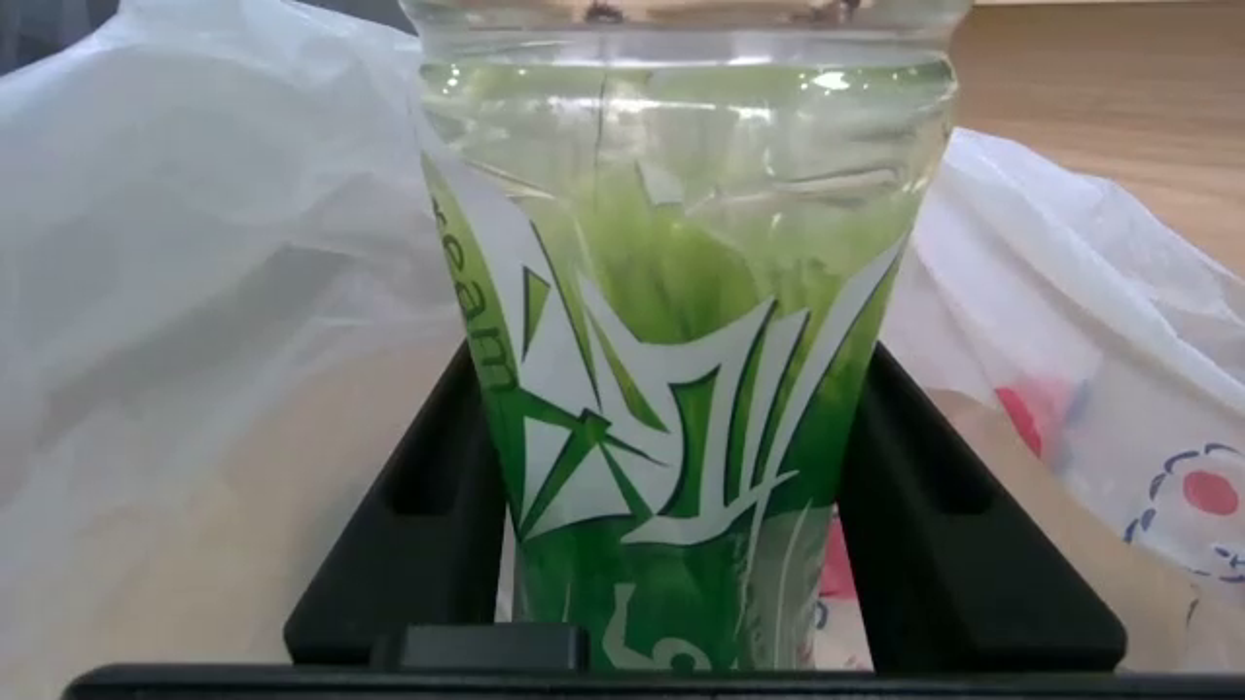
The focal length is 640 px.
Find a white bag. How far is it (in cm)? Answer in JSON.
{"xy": [1065, 314], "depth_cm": 17.9}
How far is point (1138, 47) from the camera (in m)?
0.292
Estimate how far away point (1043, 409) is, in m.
0.188
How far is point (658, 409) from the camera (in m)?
0.079
